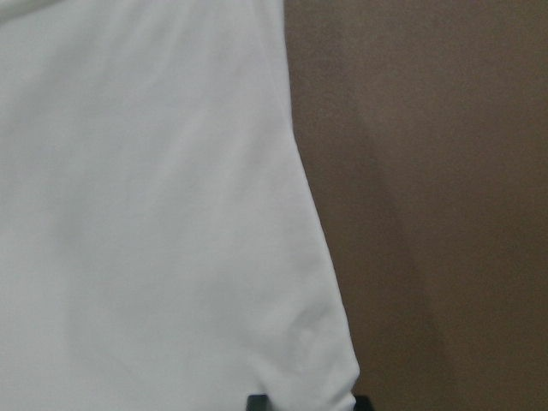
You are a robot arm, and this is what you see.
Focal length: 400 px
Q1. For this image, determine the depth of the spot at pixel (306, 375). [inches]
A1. Close to 6.4 in.

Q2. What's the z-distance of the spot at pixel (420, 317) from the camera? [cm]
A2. Depth: 16.6 cm.

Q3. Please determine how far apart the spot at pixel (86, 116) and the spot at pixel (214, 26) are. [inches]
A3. About 2.8 in apart.

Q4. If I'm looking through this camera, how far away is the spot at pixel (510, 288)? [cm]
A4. 16.3 cm from the camera.

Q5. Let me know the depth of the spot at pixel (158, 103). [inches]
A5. The camera is 6.9 in from the spot at pixel (158, 103).

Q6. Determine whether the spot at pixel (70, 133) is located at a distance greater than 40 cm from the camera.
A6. No.

